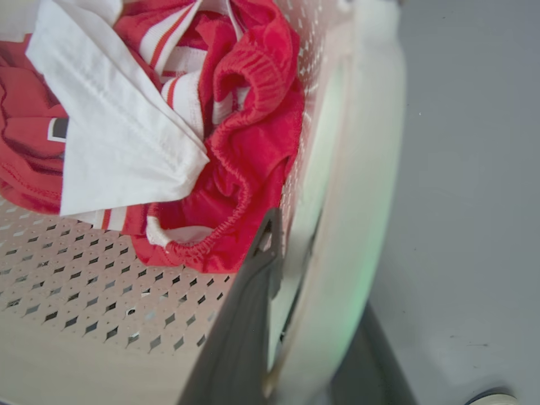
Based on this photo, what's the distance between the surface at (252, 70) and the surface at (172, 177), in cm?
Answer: Just about 7.6 centimetres.
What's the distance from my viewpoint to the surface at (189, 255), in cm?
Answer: The camera is 18.2 centimetres from the surface at (189, 255).
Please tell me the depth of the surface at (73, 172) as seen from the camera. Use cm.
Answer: Roughly 17.1 centimetres from the viewpoint.
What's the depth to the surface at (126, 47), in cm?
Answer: Depth: 16.5 centimetres.
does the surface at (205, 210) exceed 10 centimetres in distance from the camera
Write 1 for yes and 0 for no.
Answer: 1
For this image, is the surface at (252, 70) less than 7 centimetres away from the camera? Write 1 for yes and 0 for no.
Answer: 0
